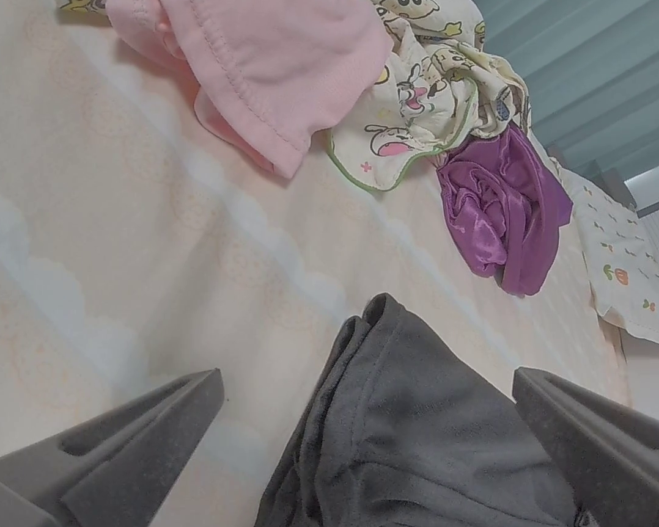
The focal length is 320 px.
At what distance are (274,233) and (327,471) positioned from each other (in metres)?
0.104

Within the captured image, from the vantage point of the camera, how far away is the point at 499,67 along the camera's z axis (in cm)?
21.1

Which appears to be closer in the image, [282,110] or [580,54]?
[282,110]

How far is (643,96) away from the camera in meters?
0.874

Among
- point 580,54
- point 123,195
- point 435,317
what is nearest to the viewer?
point 123,195

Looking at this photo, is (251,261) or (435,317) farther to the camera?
(435,317)

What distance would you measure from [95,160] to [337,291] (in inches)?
4.82

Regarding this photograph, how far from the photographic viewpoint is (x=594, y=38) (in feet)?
2.711

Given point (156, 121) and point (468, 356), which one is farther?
point (468, 356)

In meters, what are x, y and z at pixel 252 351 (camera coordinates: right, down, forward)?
(-0.031, 0.036, 0.127)

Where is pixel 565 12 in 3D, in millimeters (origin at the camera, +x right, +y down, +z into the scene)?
(936, -994, 818)

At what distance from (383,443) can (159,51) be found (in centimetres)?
20.3

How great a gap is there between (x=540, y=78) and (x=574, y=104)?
8.25 inches

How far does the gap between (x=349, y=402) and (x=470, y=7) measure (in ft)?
1.016

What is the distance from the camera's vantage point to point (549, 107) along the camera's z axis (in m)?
1.123

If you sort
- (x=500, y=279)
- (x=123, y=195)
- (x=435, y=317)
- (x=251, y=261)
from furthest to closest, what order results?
(x=500, y=279) > (x=435, y=317) > (x=251, y=261) > (x=123, y=195)

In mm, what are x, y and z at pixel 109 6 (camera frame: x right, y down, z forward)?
(-94, -99, 90)

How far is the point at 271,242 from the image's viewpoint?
14.6cm

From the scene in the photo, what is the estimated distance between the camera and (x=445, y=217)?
261mm

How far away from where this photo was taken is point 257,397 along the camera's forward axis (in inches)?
4.84

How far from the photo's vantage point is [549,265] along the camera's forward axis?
0.914 ft

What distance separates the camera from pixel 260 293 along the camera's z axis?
137 mm

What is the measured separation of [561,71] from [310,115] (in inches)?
59.08
